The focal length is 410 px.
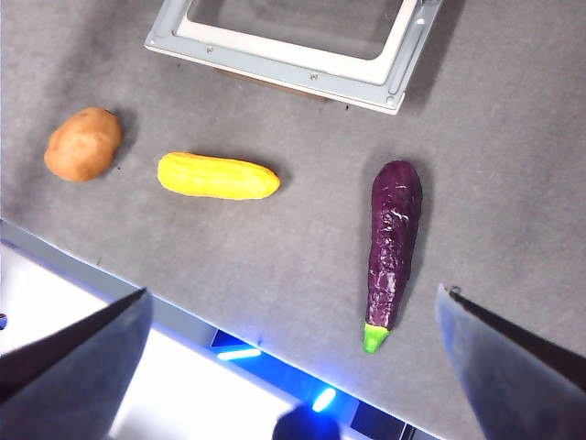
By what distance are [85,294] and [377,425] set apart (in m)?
0.50

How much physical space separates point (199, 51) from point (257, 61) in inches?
2.70

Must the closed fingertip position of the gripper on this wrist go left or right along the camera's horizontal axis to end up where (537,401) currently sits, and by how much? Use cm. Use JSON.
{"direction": "right", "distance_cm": 3.2}

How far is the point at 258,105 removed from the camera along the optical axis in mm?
447

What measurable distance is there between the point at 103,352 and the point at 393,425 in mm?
59

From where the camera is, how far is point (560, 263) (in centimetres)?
33.7

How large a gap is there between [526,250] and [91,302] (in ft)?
1.51

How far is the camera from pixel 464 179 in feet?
1.21

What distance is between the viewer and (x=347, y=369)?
0.273 feet

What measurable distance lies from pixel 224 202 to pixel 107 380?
36.2 centimetres

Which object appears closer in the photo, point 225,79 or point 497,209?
point 497,209

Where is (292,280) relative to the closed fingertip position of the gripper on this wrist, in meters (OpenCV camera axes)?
(-0.008, 0.035, 0.274)

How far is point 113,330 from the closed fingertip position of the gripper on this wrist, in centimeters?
6.0

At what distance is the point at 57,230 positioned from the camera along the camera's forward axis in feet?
1.67

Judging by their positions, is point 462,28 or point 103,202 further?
point 103,202

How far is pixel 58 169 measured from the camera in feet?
1.51

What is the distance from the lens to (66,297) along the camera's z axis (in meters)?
0.49

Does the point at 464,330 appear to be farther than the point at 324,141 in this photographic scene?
No

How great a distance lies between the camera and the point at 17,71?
0.57 metres

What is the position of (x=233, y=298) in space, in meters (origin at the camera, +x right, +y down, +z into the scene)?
(-0.069, 0.082, 0.425)

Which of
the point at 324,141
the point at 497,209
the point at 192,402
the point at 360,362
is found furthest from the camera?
the point at 324,141

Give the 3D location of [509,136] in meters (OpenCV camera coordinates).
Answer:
(0.183, -0.072, 0.363)

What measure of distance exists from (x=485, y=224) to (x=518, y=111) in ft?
0.34

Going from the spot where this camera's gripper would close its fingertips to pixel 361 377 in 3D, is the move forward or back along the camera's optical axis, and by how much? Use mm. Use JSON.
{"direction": "back", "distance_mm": 53}

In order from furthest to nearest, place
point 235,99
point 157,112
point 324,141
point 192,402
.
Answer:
point 157,112 → point 235,99 → point 324,141 → point 192,402

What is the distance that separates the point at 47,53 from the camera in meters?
0.56

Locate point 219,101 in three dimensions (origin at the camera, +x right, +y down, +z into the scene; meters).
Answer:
(-0.091, -0.132, 0.463)
